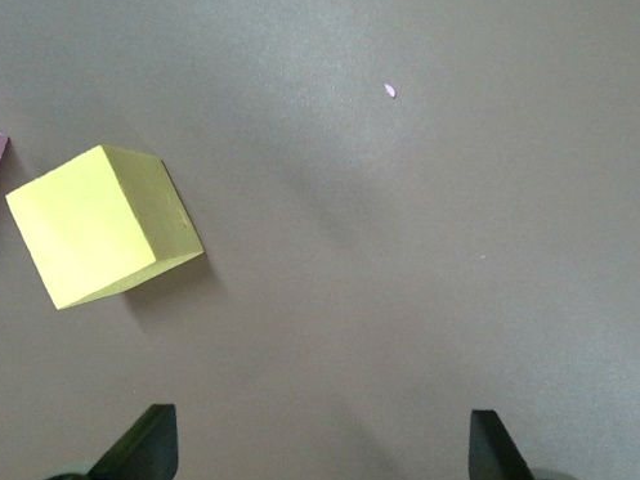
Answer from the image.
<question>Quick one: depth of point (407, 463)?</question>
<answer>About 29 cm</answer>
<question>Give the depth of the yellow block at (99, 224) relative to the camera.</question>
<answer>About 25 cm</answer>
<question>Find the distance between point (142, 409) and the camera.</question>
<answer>About 32 cm</answer>
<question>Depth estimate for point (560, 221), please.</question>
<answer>About 27 cm</answer>
